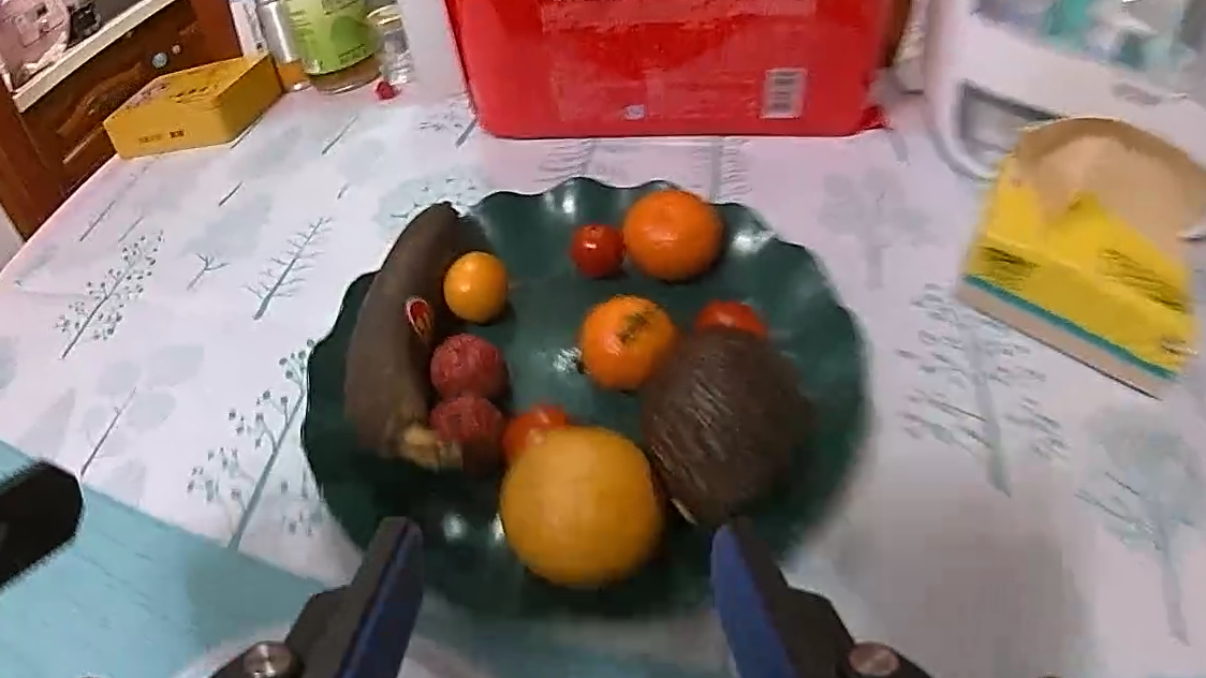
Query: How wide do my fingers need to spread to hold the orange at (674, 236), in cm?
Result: roughly 4.7 cm
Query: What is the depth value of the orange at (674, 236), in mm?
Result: roughly 300 mm
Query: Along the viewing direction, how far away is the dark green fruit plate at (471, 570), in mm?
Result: roughly 224 mm
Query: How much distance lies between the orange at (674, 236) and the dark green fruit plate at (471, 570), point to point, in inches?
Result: roughly 6.9 in
